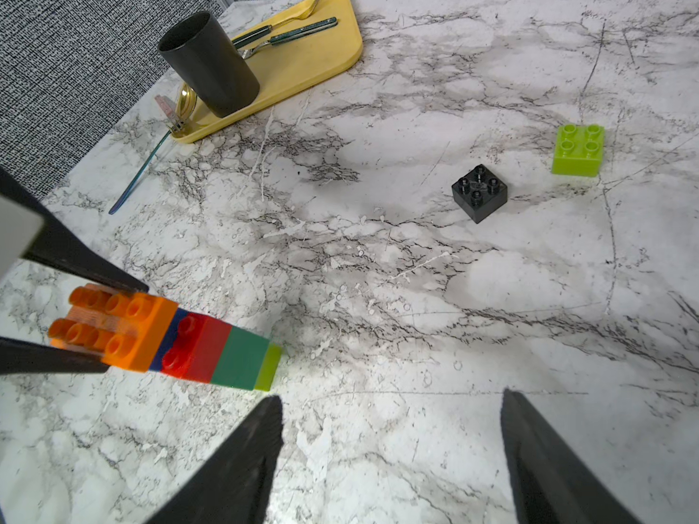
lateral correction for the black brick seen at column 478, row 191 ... right
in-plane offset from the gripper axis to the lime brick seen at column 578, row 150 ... 5.6 inches right, 1.3 inches up
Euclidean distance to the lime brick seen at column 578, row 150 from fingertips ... 9.3 inches
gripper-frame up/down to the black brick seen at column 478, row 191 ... 0.2 inches up
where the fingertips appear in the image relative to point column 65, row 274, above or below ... below
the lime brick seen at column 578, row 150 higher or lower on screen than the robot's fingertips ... higher
